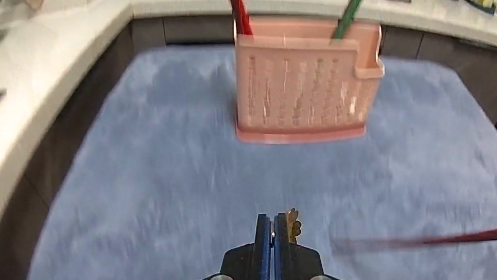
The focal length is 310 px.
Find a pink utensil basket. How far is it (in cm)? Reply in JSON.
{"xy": [305, 87], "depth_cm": 35.7}
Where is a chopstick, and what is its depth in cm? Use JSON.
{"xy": [239, 10], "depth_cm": 33.3}
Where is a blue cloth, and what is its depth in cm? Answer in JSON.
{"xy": [161, 191], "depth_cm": 34.3}
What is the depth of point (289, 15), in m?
0.714
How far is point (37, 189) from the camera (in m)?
0.362
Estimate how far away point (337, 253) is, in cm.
30.1
